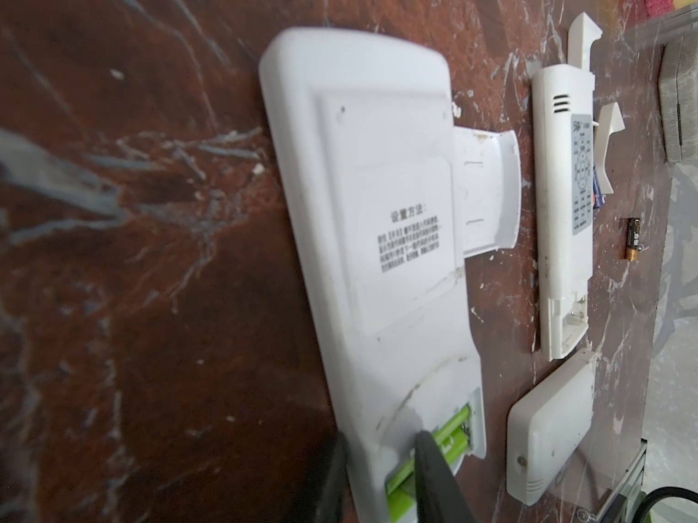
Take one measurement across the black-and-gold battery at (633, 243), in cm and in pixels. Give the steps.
Real size ≈ 4.3 cm
Edge pixels: (632, 260), (635, 218)
Size in pixels = √((635 − 632)² + (260 − 218)²) = 42 px
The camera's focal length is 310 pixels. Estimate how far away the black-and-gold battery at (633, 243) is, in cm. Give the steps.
Distance from the camera = focal length × real size ÷ size in pixels = 310 × 4.3 ÷ 42 = 31.7 cm
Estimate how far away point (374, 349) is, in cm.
8.4
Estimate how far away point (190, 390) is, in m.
0.07
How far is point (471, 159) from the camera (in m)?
0.13
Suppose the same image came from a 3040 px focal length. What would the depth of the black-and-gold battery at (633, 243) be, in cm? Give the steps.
Distance from the camera = focal length × real size ÷ size in pixels = 3040 × 4.3 ÷ 42 = 311.2 cm
